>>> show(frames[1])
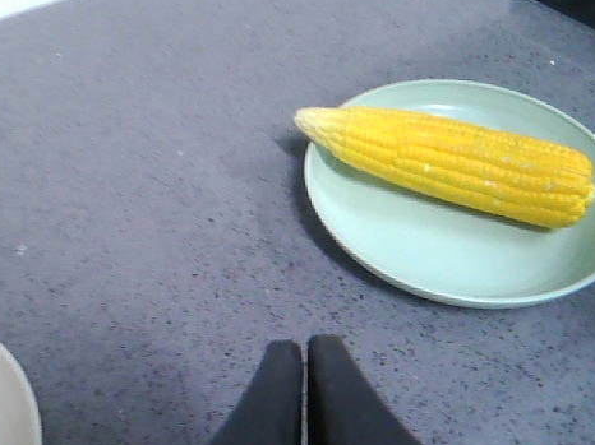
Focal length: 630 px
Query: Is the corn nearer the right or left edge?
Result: right
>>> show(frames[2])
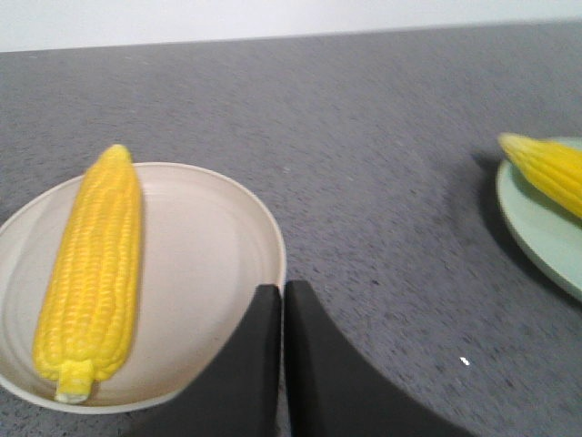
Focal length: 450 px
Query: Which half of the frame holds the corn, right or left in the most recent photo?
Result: left
